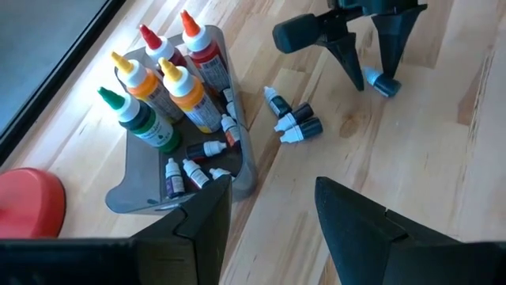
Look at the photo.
**How big is the sideways gap from the hand to the tiny dark-labelled food coloring bottle seen at (303, 113), and which way? [centimeters]**
right: 4.5

**Is the grey translucent bin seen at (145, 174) less than 10 centimeters away from the gripper tips or not? True or false?**
false

**L/R offset to the white cap seen at (198, 42) from the tips? [centimeters]**
left: 6.8

**What's the remaining forward stroke to the tiny dark-labelled food coloring bottle seen at (303, 113)? [centimeters] Digits only.**
19.3

**Forward distance along the gripper's pointing direction, fingertips to the white cap seen at (198, 42)? [centimeters] Digits only.**
18.2

